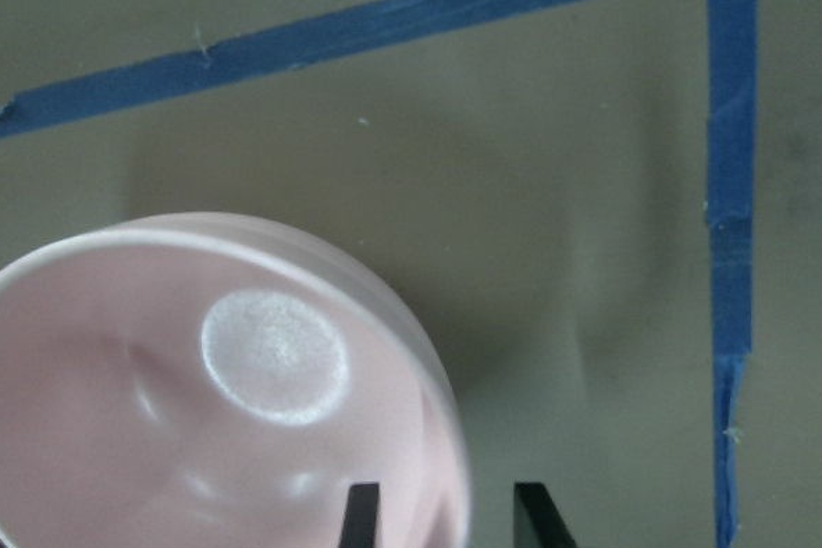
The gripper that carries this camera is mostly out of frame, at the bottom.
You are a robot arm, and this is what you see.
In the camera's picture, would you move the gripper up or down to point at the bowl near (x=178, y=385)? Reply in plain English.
Up, as the camera sees it.
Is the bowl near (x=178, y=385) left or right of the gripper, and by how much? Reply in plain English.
Roughly 8.1 cm to the left for the bowl near (x=178, y=385).
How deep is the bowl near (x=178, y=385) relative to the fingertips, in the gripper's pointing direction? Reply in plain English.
4.1 cm.
